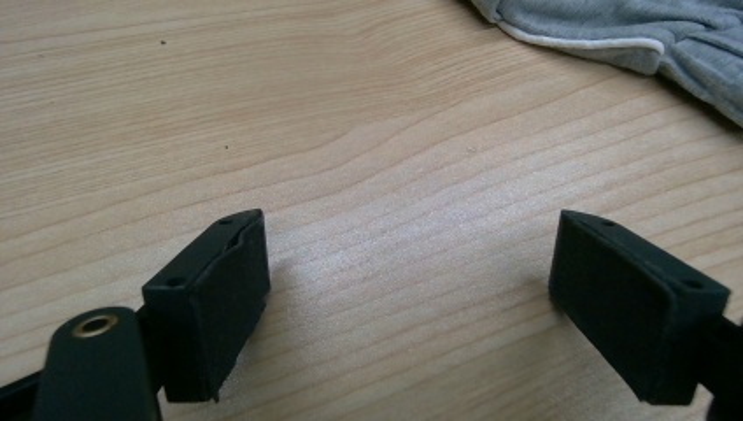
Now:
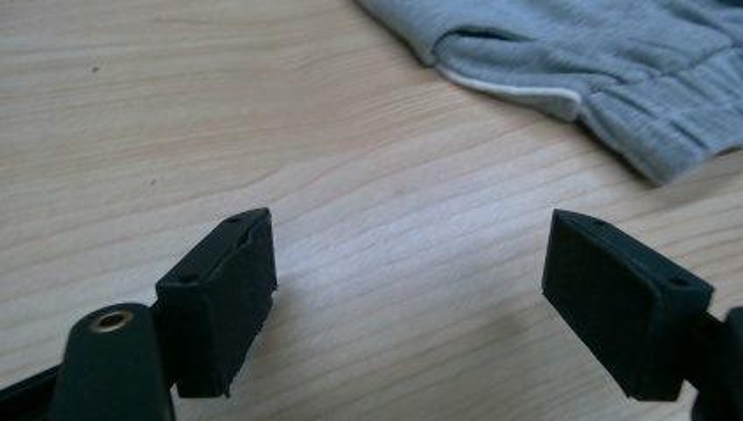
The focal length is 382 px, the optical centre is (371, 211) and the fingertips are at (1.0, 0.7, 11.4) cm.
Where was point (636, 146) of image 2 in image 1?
[731, 95]
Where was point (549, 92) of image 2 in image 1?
[628, 42]
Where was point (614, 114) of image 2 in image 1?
[704, 62]
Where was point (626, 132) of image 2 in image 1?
[719, 80]
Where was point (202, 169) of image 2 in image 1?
[273, 132]
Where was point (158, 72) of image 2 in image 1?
[222, 43]
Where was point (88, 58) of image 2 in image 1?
[156, 33]
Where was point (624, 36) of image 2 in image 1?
out of view
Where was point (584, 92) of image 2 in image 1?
[668, 40]
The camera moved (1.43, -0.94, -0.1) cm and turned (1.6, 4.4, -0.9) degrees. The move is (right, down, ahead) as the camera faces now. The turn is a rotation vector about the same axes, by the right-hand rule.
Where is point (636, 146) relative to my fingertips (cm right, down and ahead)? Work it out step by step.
In image 1: (731, 95)
Lens distortion: small
With the camera's turn undone = (731, 95) rotated by (-1.6, -4.4, 0.9) degrees = (678, 119)
Parallax in x = 678 - 636 = 42 px
Pixels from centre = 678 - 371 = 307 px
Depth = (focal length * move right - pixels from centre * move ahead) / parallax = (382 * 1.43 - 307 * (-0.1)) / 42 = (546.26 - (-30.7)) / 42 = 576.96 / 42 = 13.7 cm
Right of the camera = (x - centre x) * depth / focal length = (636 - 371) * 13.7 / 382 = 9.5 cm
Down from the camera = (y - centre y) * depth / focal length = (146 - 211) * 13.7 / 382 = -2.3 cm
From the fingertips = (right, down, depth) - fingertips = (9.5, -2.3, 13.7) - (1.0, 0.7, 11.4) = (8.5, -3.0, 2.3) cm
Would the fingertips close on that exact spot? no
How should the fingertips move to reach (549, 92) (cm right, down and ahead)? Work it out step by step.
In image 1: (628, 42)
Lens distortion: small
With the camera's turn undone = (628, 42) rotated by (-1.6, -4.4, 0.9) degrees = (587, 66)
Parallax in x = 587 - 549 = 38 px
Pixels from centre = 587 - 371 = 216 px
Depth = (focal length * move right - pixels from centre * move ahead) / parallax = (382 * 1.43 - 216 * (-0.1)) / 38 = (546.26 - (-21.6)) / 38 = 567.86 / 38 = 14.9 cm
Right of the camera = (x - centre x) * depth / focal length = (549 - 371) * 14.9 / 382 = 6.9 cm
Down from the camera = (y - centre y) * depth / focal length = (92 - 211) * 14.9 / 382 = -4.6 cm
From the fingertips = (right, down, depth) - fingertips = (6.9, -4.6, 14.9) - (1.0, 0.7, 11.4) = (5.9, -5.3, 3.5) cm
Would the fingertips close on that exact spot? no
